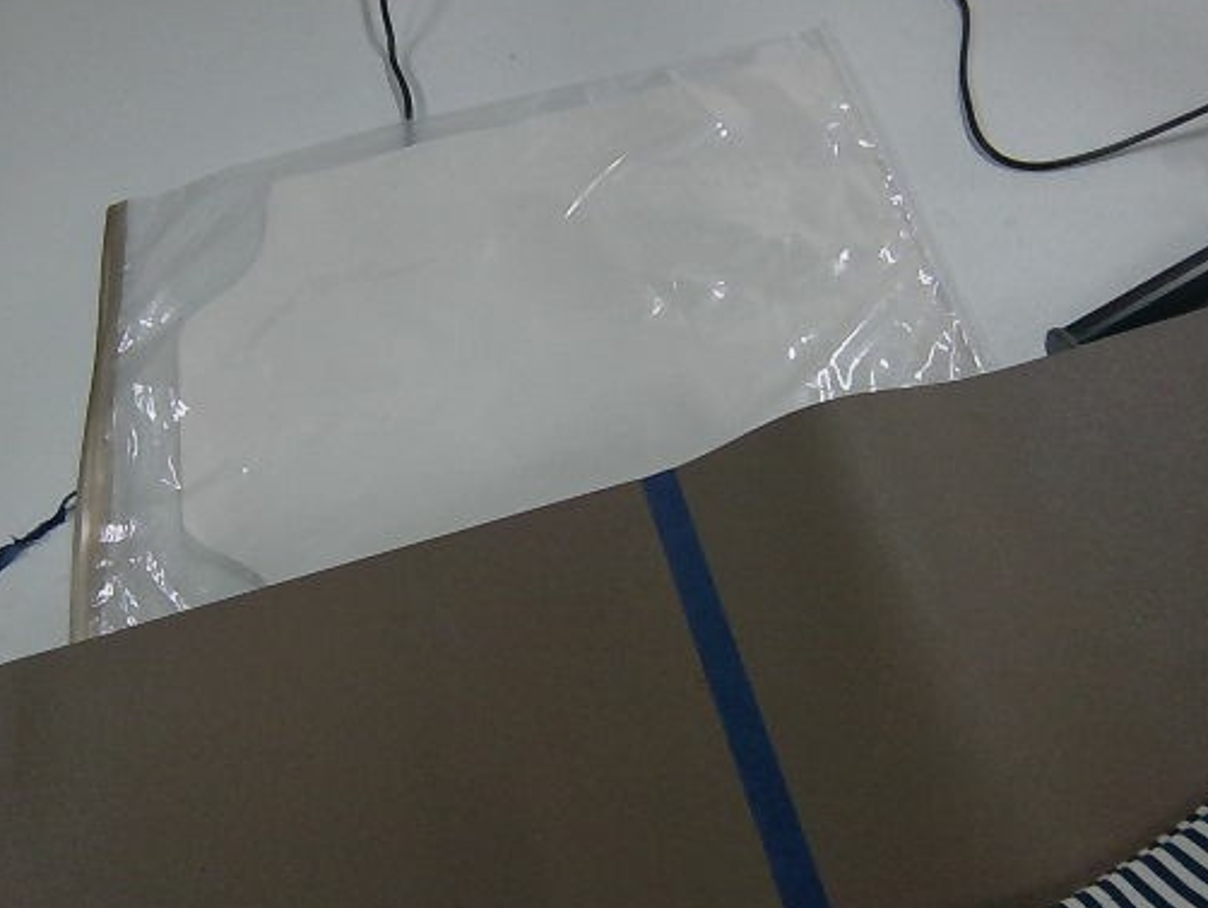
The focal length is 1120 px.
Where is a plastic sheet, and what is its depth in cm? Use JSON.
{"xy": [403, 335], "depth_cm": 49.4}
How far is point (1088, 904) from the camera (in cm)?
24.5
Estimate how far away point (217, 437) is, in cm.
48.1
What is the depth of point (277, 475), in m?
0.466
